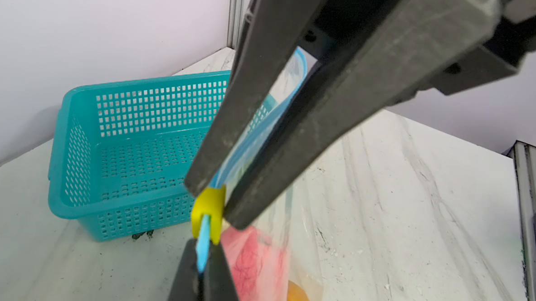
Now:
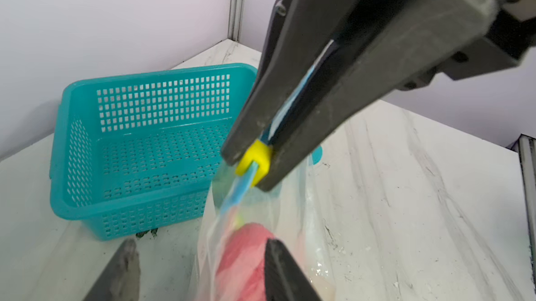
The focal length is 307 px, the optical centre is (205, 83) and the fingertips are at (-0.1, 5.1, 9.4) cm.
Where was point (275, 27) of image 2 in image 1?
[244, 33]
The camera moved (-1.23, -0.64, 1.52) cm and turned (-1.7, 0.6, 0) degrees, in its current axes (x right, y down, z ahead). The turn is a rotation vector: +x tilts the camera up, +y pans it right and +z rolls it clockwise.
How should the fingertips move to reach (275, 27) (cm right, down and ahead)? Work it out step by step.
Same point in image 1: (244, 33)
Lens distortion: small
Without the rotation = (244, 33) rotated by (1.7, -0.6, 0) degrees = (241, 24)
Parallax in x = 241 − 275 = -34 px
Pixels from centre = 241 − 205 = 36 px
Depth = (focal length × move right − pixels from centre × move ahead) ÷ parallax = (307 × (-1.23) − 36 × 1.52) ÷ (-34) = (-377.61 − 54.72) ÷ (-34) = -432.33 ÷ (-34) = 12.7 cm
Right of the camera = (x − centre x) × depth ÷ focal length = (275 − 205) × 12.7 ÷ 307 = 2.9 cm
Down from the camera = (y − centre y) × depth ÷ focal length = (27 − 83) × 12.7 ÷ 307 = -2.3 cm
From the fingertips = (right, down, depth) − fingertips = (2.9, -2.3, 12.7) − (-0.1, 5.1, 9.4) = (3.0, -7.4, 3.3) cm
Between the fingers? no
